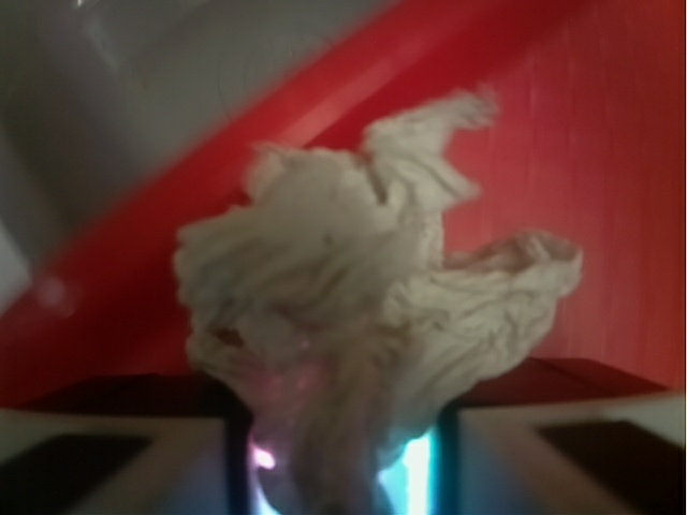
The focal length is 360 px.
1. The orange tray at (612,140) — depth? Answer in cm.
6.7
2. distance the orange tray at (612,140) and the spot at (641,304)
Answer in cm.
3.4
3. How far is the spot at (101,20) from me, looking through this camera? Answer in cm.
7.0
